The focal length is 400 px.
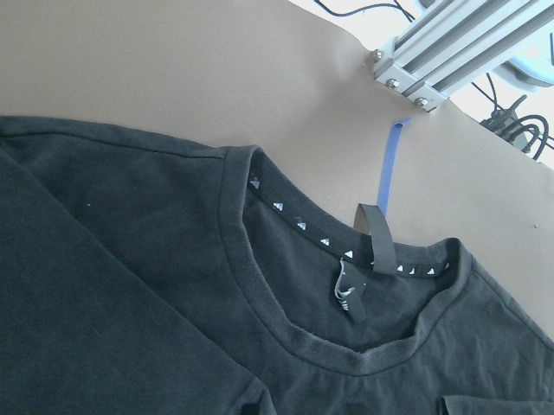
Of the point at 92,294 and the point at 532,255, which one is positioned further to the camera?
the point at 532,255

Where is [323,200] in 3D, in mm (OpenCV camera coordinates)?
(32, -7, 282)

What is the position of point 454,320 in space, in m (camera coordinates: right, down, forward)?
(0.133, 0.083, 0.301)

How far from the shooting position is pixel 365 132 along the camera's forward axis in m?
0.32

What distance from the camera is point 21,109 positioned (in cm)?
20.8

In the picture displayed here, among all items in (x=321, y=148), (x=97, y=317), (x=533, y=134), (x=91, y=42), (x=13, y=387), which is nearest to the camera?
(x=13, y=387)

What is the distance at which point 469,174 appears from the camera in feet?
1.20

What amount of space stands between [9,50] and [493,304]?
0.37 meters

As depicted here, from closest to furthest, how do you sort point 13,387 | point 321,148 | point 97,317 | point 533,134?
point 13,387 → point 97,317 → point 321,148 → point 533,134

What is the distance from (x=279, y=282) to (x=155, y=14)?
0.19 m

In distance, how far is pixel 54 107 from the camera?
0.710 feet

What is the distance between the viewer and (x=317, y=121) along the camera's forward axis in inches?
11.78

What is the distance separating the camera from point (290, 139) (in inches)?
11.14

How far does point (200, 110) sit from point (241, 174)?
0.05 meters

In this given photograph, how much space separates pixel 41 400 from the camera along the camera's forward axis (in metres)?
0.17

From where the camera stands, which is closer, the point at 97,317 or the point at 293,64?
the point at 97,317

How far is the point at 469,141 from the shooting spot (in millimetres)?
378

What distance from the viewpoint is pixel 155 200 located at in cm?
22.3

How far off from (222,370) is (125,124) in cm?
14.8

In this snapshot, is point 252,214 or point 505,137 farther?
point 505,137

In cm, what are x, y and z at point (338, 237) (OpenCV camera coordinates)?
(4.2, 1.9, 27.3)

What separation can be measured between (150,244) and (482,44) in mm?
258

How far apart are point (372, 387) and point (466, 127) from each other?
10.20 inches
